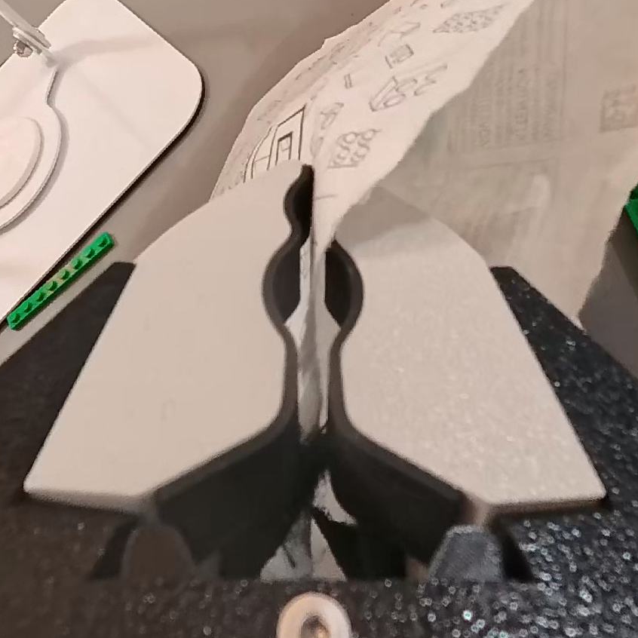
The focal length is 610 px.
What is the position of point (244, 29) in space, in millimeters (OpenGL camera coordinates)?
(-38, 149, -289)

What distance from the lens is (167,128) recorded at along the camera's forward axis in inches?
11.29

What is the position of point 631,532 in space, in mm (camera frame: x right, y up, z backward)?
(31, -20, -66)

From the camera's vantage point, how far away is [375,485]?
2.94 inches

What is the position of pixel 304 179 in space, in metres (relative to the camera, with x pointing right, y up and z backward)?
(-0.003, 0.028, -0.115)

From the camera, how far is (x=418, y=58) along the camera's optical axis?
0.367ft

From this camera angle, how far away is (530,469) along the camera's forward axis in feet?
0.233

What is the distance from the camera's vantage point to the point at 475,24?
4.27 inches

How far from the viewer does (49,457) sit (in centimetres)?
7.1

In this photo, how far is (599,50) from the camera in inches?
4.62

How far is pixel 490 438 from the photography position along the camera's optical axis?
7.4 cm

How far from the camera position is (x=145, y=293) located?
9.0cm
